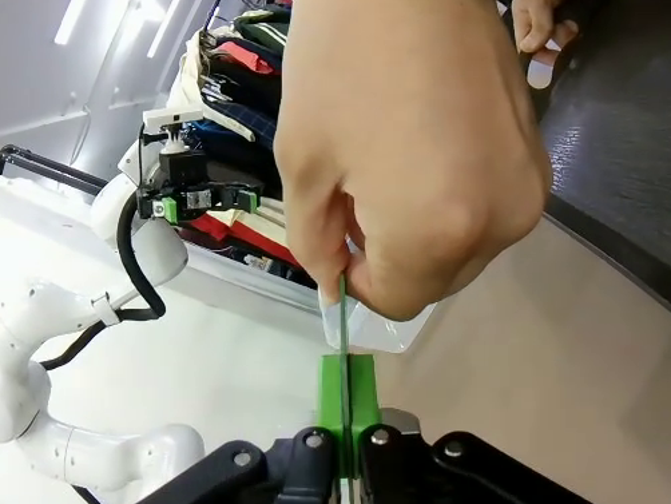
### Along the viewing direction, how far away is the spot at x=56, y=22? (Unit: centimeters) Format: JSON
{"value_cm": 235.2}

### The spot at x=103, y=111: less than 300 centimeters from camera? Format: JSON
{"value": false}

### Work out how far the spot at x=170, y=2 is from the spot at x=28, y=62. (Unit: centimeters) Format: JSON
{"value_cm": 255.9}

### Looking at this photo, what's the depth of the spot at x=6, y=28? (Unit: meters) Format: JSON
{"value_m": 1.850}

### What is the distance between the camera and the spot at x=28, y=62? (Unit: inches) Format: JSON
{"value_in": 89.0}

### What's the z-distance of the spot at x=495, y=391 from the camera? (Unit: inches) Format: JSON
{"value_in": 16.8}

